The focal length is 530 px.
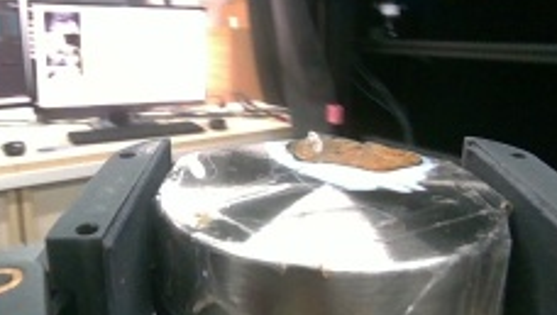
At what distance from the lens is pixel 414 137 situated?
5.311 ft

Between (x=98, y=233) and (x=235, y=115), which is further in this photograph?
(x=235, y=115)

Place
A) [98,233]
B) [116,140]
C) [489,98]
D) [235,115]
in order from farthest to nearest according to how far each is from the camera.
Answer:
1. [235,115]
2. [116,140]
3. [489,98]
4. [98,233]

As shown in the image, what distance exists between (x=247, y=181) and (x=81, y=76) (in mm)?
1778

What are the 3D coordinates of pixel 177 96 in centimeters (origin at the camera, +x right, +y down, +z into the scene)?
(-36.7, -22.1, 191.1)

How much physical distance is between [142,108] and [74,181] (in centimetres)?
47.2

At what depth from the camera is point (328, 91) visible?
155.5 centimetres

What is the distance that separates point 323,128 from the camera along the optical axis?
5.254ft

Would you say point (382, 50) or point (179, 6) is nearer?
point (382, 50)

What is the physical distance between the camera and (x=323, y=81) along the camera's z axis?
1552mm

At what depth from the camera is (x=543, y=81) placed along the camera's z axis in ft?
3.94

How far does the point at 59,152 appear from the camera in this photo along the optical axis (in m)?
1.48

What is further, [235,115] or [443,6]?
[235,115]

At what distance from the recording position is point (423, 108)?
1.56 meters

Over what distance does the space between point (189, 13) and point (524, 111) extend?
1.15 metres

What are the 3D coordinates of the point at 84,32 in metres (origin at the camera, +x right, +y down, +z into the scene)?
(-0.631, -0.405, 1.699)

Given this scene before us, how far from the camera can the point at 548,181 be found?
0.09 metres

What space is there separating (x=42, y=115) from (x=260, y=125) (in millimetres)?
732

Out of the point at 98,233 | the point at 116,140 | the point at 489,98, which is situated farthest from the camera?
the point at 116,140

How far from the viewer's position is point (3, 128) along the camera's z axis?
5.578 feet

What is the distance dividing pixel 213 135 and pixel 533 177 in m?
1.68

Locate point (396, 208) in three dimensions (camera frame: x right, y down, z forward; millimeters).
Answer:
(18, 8, 80)
